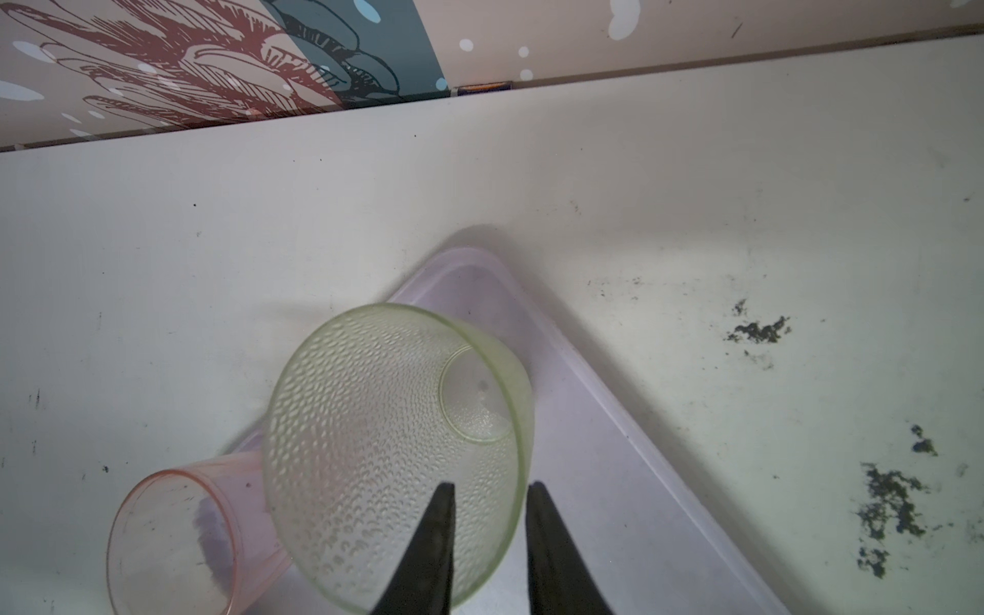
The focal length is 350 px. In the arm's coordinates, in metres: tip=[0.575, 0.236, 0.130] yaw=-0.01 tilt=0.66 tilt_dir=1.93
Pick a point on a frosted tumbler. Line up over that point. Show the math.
Frosted tumbler: pixel (196, 556)
Where the gripper would land: (538, 422)
Offset right in the picture ≈ -0.180 m
Offset up in the picture ≈ -0.064 m
Picture right, in the arm's axes = (cos(yaw), sin(yaw)) = (cos(-0.01), sin(-0.01)) = (1.000, -0.010)
Picture up, in the arm's axes = (-sin(yaw), cos(yaw)) = (0.010, 1.000)
Move = offset right × picture right + offset up × picture up = -0.180 × (1.000, -0.010) + (-0.064) × (0.010, 1.000) = (-0.181, -0.062) m
Target = tip + move = (0.575, 0.236) + (-0.181, -0.062) = (0.394, 0.174) m
Length of the move = √((-0.181)² + (-0.062)²) = 0.191 m
Lined up before the move (within 0.02 m)? 0.191 ≥ 0.02, so no
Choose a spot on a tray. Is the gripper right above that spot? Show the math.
Tray: pixel (664, 562)
Where the gripper would land: (538, 422)
Offset right in the picture ≈ 0.063 m
Offset up in the picture ≈ -0.063 m
Picture right, in the arm's axes = (cos(yaw), sin(yaw)) = (cos(-0.01), sin(-0.01)) = (1.000, -0.010)
Picture up, in the arm's axes = (-sin(yaw), cos(yaw)) = (0.010, 1.000)
Move = offset right × picture right + offset up × picture up = 0.063 × (1.000, -0.010) + (-0.063) × (0.010, 1.000) = (0.062, -0.064) m
Target = tip + move = (0.575, 0.236) + (0.062, -0.064) = (0.637, 0.172) m
Length of the move = √(0.062² + (-0.064)²) = 0.089 m
Lined up (within 0.02 m)? 0.089 ≥ 0.02, so no
